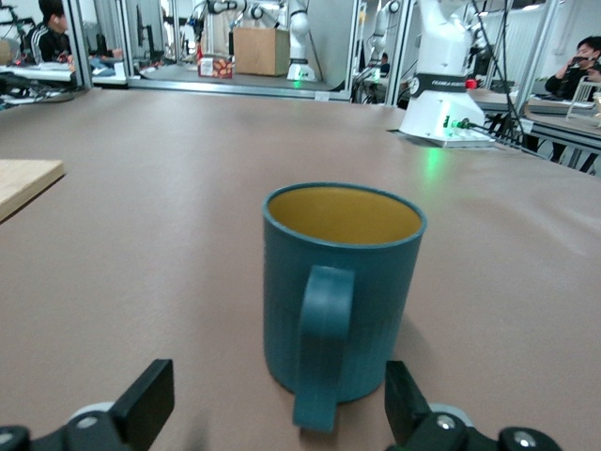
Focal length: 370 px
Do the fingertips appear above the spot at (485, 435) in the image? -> yes
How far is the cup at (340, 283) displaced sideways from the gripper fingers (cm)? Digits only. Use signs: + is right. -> 2.5
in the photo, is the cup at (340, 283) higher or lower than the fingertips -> higher
